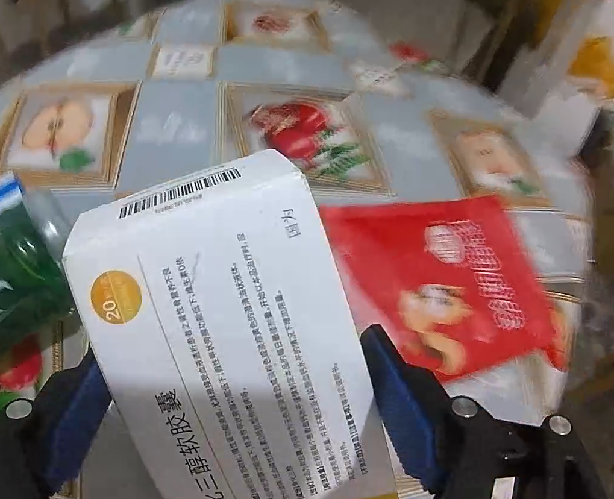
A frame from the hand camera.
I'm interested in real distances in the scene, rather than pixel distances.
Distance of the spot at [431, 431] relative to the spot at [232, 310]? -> ~0.055 meters
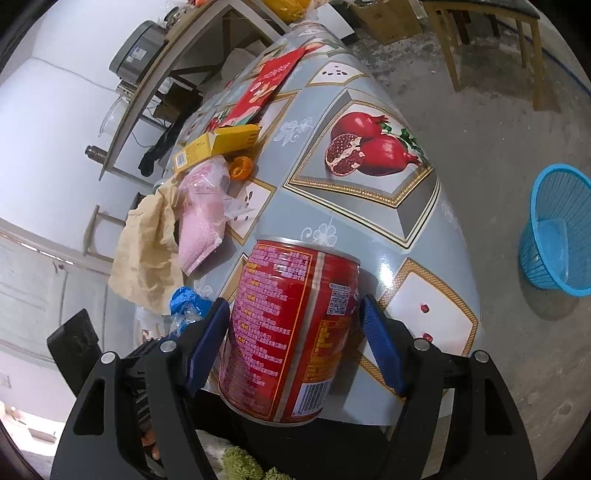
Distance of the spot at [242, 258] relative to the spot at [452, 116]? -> ~0.832 meters
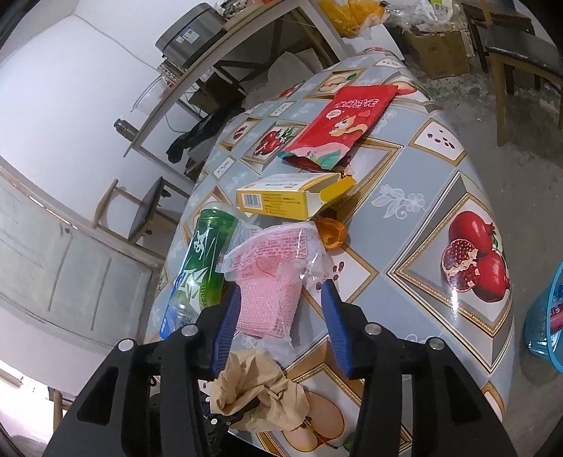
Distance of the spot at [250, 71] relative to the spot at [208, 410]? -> ~1.944 meters
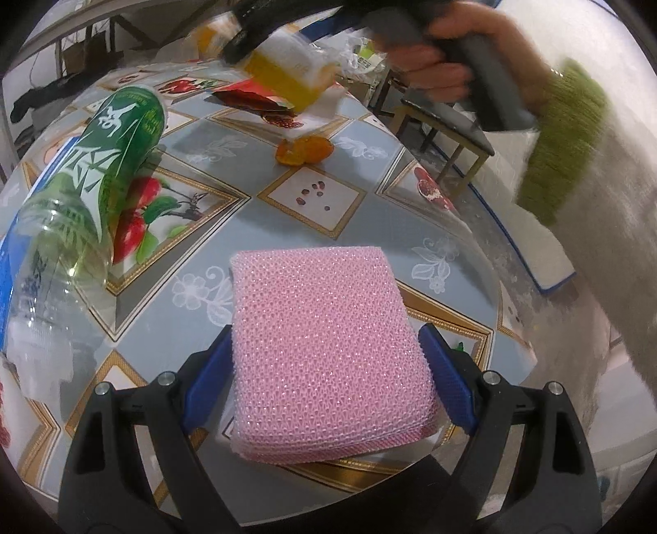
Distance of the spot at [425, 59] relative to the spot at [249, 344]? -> ~0.180 meters
